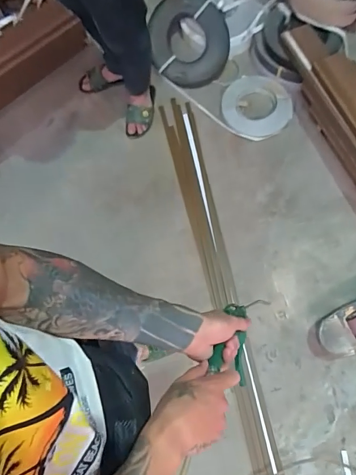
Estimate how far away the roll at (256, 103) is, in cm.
152.2
